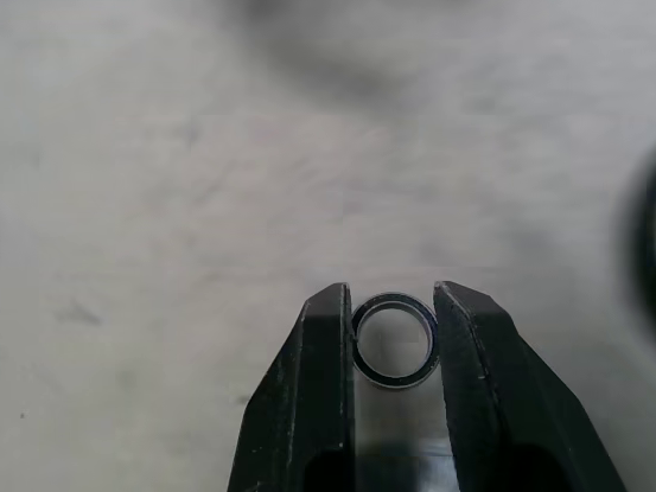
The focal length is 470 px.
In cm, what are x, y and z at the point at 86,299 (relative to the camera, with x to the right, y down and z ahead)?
(-6.3, 1.4, 12.2)

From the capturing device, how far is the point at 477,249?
0.12m

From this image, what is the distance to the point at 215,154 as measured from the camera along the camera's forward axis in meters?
0.14

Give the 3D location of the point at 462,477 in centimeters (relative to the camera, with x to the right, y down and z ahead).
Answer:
(2.3, 3.9, 7.8)

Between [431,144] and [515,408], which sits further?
[431,144]

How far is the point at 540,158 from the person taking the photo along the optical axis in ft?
0.43

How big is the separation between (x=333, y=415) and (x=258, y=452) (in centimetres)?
1.1

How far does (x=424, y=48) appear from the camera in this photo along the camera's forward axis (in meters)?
0.14

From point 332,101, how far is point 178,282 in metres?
0.07

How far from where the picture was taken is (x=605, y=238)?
11.9cm

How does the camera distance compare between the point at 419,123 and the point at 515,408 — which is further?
the point at 419,123

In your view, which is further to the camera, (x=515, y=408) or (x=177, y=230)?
(x=177, y=230)

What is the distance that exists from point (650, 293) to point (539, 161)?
0.04 metres

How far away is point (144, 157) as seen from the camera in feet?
0.45

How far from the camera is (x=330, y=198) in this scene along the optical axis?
12.9 cm

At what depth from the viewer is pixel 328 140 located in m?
0.14

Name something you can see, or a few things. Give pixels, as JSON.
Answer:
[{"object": "small thin ring", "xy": [393, 339]}]
